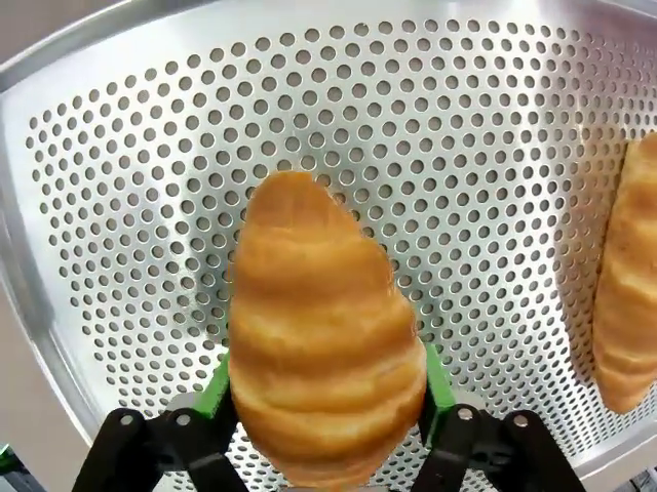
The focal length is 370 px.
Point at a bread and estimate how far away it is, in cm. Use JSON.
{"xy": [326, 366], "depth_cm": 9.4}
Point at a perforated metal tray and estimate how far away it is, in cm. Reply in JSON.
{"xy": [468, 125], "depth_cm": 11.9}
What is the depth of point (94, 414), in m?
0.152
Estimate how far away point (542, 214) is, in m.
0.132
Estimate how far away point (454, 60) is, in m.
0.112
